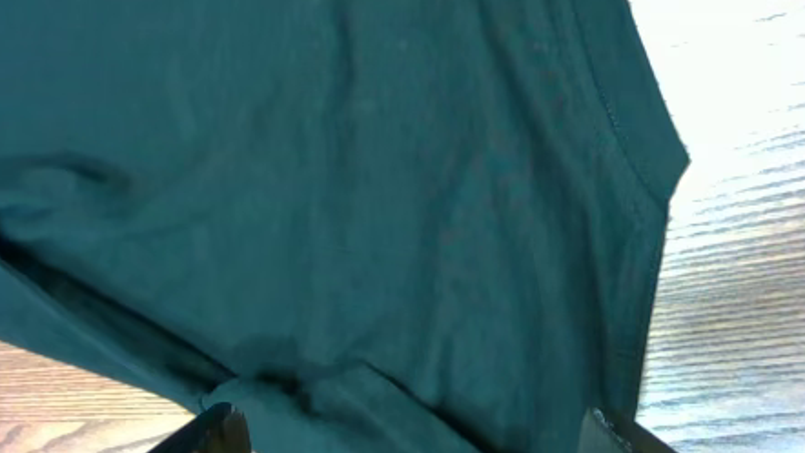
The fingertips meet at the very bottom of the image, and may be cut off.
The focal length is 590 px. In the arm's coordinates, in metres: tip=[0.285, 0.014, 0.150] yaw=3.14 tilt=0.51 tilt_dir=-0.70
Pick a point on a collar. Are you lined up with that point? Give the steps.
Collar: at (631, 142)
Where the gripper would land: (568, 268)
Gap right in the image ~ 0.021 m
Gap up in the image ~ 0.050 m
Image right, in the arm's axes = (cos(yaw), sin(yaw)) = (cos(3.14), sin(3.14)) = (-1.000, 0.002)
Image up, in the arm's axes = (-sin(yaw), cos(yaw)) = (-0.002, -1.000)
Move = gap right * image right + gap up * image up = 0.021 * (-1.000, 0.002) + 0.050 * (-0.002, -1.000) = (-0.021, -0.050) m
Goal = tip + move = (0.285, 0.014) + (-0.021, -0.050) = (0.264, -0.036) m
Distance to move = sqrt((-0.021)**2 + (-0.050)**2) = 0.054 m
Lined up (within 0.02 m)? 0.054 >= 0.02, so no
